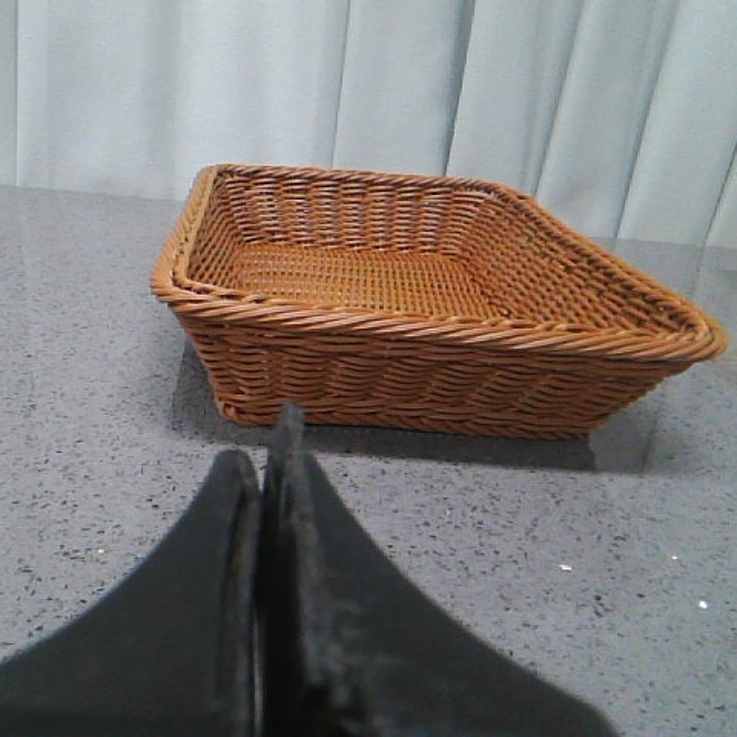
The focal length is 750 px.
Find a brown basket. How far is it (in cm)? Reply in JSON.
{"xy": [528, 337], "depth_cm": 29.2}
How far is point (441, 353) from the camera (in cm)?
29.9
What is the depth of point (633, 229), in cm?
79.3
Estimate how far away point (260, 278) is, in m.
0.520
